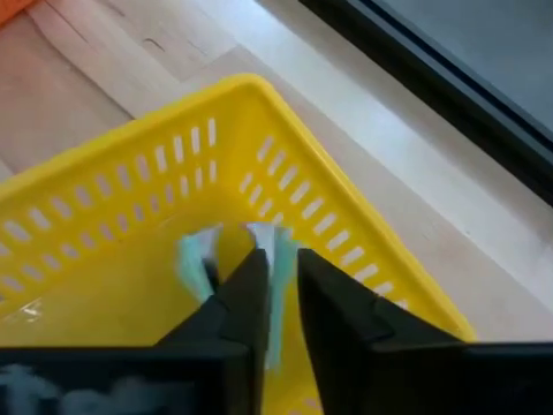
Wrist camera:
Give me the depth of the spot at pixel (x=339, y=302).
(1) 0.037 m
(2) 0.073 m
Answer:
2
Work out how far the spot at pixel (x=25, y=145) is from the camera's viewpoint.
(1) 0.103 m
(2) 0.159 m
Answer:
2
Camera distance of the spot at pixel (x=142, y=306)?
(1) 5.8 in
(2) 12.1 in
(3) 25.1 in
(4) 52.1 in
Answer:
1
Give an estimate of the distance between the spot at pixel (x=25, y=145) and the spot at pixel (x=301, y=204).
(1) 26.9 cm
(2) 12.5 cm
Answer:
2
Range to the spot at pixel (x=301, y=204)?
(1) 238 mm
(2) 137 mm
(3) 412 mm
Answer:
2
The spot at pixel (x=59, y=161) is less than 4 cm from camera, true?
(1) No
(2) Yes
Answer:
1
